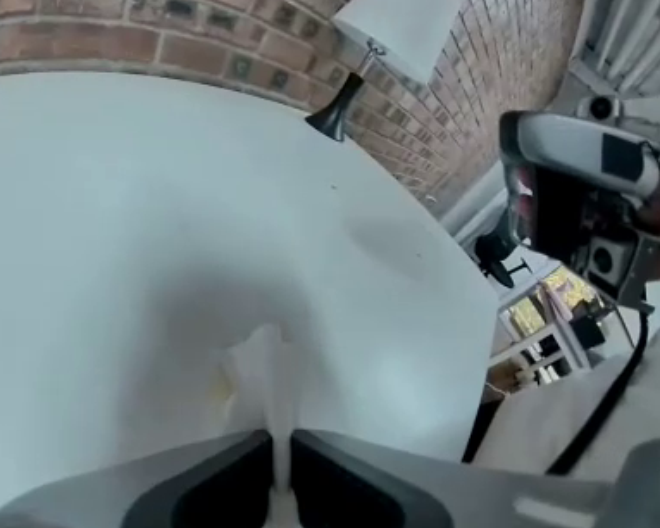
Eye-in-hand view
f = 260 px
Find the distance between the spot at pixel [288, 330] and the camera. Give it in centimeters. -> 14.9 cm, roughly.
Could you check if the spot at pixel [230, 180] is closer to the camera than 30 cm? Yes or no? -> Yes
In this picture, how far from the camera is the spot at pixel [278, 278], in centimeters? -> Its depth is about 17.2 cm.
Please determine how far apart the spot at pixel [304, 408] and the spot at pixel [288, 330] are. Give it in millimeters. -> They're about 46 mm apart.
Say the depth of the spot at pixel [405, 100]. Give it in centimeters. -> Around 85.4 cm.
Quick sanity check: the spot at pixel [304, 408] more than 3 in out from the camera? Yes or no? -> Yes
